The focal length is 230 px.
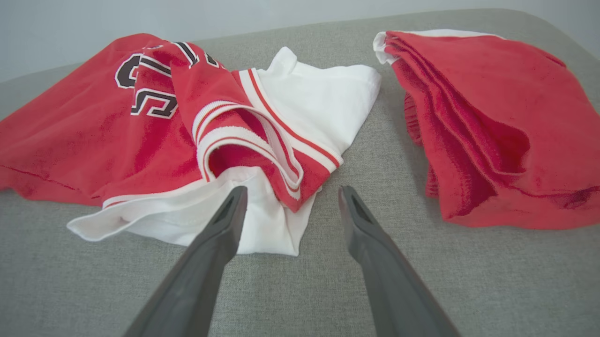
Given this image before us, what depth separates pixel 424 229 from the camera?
14.8cm

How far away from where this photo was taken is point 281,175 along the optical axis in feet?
0.434

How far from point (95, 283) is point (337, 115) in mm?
220

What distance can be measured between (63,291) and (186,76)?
0.604 ft

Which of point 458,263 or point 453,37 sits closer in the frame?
point 458,263

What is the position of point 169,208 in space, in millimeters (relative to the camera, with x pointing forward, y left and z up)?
(127, 72, -23)

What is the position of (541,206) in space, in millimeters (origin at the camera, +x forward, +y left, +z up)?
(128, -143, -23)

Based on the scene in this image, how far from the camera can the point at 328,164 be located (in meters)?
0.151

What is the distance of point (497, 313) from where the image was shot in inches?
4.79

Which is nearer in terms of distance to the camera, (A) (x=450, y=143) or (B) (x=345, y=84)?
(A) (x=450, y=143)

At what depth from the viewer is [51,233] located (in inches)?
6.96

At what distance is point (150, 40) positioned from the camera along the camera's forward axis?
26.8 centimetres

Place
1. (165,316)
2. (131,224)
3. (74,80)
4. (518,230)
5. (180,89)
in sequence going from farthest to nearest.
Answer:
1. (74,80)
2. (180,89)
3. (518,230)
4. (131,224)
5. (165,316)

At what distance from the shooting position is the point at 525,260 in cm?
13.3

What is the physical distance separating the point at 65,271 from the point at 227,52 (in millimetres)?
279

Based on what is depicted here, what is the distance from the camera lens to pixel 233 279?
14.7 centimetres

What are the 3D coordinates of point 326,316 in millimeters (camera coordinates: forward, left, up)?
(132, -16, -87)

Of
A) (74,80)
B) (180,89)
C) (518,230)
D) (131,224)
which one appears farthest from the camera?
(74,80)

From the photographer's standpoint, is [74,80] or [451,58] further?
[74,80]

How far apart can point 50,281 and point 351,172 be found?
24.2 cm

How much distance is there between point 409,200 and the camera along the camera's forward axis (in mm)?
158

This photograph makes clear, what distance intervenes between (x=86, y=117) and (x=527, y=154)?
13.08 inches

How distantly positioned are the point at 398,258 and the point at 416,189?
106mm
